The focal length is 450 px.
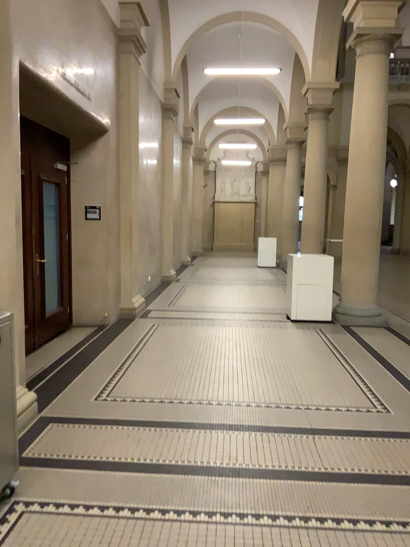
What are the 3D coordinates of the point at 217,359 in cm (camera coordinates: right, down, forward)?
(13, 94, 493)

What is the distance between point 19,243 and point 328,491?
2.59m

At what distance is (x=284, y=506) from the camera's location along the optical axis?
2.39m

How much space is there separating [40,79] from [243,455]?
11.6 feet

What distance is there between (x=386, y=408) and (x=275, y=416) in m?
0.97

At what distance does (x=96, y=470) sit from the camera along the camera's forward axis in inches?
105

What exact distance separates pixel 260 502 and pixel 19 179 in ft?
8.61

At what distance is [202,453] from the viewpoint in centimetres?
294

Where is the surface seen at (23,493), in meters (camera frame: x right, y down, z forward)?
(-0.98, 1.20, 2.45)

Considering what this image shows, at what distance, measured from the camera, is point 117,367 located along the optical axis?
4613 millimetres

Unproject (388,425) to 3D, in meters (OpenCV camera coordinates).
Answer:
(1.40, 1.17, 3.48)

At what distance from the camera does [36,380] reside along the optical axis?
166 inches

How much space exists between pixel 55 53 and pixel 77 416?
10.8ft

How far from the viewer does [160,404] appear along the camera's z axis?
3.71 metres

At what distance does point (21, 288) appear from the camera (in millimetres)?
3393

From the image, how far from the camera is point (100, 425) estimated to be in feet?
10.8

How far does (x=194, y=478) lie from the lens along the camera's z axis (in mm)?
2605
